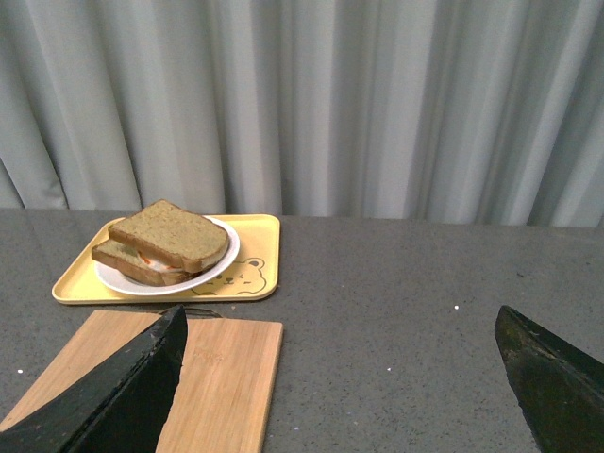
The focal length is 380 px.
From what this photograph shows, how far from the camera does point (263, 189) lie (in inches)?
27.38

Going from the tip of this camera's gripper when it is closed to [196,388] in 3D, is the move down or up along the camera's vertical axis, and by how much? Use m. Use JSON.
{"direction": "down", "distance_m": 0.130}

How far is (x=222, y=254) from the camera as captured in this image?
0.526 metres

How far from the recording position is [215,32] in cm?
58.9

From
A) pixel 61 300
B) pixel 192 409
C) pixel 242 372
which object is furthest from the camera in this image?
pixel 61 300

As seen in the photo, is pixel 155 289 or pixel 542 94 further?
pixel 542 94

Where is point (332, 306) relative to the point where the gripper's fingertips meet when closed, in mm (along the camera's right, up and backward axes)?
(32, -77, -401)

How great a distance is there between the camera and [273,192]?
2.342ft

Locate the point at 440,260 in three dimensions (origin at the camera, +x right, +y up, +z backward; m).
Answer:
(0.219, -0.046, -0.598)

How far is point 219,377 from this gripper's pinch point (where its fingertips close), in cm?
31.4

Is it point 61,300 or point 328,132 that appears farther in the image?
point 328,132

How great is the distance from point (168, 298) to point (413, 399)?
0.335 meters

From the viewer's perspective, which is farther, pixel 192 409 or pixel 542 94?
pixel 542 94

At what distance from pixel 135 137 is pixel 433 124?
53.1 centimetres

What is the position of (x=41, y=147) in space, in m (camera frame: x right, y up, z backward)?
(-0.483, 0.155, -0.689)

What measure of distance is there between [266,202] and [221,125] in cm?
16.0

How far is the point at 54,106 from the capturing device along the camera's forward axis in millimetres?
637

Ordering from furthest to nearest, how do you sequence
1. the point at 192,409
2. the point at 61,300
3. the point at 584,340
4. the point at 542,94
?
the point at 542,94, the point at 61,300, the point at 584,340, the point at 192,409

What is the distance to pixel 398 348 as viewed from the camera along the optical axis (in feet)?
1.430

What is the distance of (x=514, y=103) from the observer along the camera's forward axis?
620 millimetres

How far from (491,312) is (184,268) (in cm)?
40.4

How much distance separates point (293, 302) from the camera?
509 millimetres

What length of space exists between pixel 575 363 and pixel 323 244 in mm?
568

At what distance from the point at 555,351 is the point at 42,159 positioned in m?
0.834

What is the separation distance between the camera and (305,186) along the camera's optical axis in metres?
0.726

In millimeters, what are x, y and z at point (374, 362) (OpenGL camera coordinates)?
(80, -147, -419)

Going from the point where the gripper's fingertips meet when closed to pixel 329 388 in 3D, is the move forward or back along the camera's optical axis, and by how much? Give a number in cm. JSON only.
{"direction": "forward", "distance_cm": 29.1}
